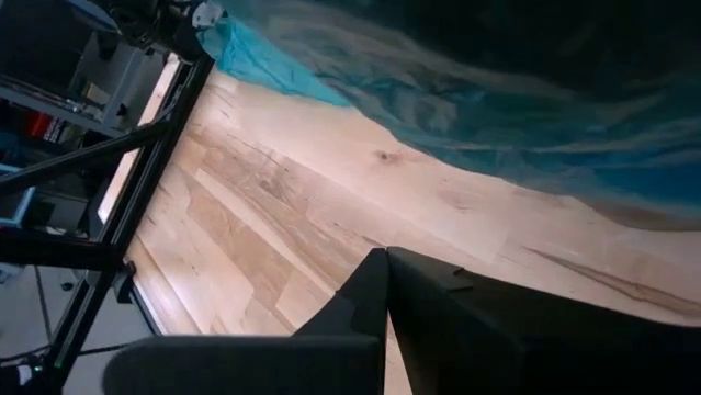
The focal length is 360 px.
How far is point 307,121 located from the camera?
38.2 centimetres

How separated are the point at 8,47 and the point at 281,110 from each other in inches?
125.09

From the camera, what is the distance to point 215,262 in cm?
41.4

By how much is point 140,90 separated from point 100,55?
1.726ft

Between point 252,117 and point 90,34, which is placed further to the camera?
point 90,34

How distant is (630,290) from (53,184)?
275.0cm

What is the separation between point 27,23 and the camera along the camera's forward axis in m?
2.47

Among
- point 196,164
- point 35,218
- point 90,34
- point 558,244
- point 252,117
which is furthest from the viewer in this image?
point 90,34

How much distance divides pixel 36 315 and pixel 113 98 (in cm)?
214.9

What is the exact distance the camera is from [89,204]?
225.4cm

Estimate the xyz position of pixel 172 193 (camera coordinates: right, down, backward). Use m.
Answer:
(-0.263, -0.006, -0.523)

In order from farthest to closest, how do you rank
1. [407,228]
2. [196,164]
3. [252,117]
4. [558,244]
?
[196,164]
[252,117]
[407,228]
[558,244]

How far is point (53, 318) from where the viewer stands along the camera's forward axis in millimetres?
2713

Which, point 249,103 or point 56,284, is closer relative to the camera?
point 249,103

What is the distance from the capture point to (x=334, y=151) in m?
0.35

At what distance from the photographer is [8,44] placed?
7.969 ft

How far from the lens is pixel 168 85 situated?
61.7 cm

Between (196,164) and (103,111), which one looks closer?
(196,164)

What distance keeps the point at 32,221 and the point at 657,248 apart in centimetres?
281.7

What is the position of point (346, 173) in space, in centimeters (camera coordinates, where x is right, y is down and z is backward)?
(-0.4, -2.2, -32.8)

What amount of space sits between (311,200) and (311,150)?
0.05 meters

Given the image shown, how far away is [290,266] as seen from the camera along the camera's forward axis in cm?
34.1

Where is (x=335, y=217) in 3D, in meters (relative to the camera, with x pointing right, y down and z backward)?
(-0.014, 0.018, -0.323)
